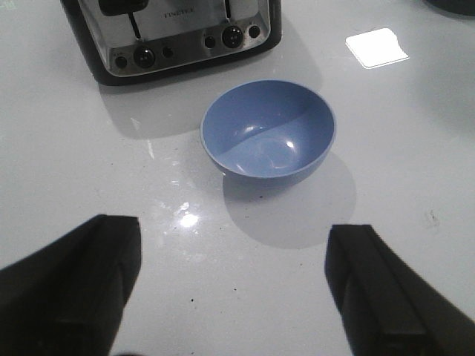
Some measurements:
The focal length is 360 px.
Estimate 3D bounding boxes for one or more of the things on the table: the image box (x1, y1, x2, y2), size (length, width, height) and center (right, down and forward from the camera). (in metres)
blue bowl: [200, 80, 335, 188], [0.135, 0.129, 0.058], [0.031, -0.038, 0.383] m

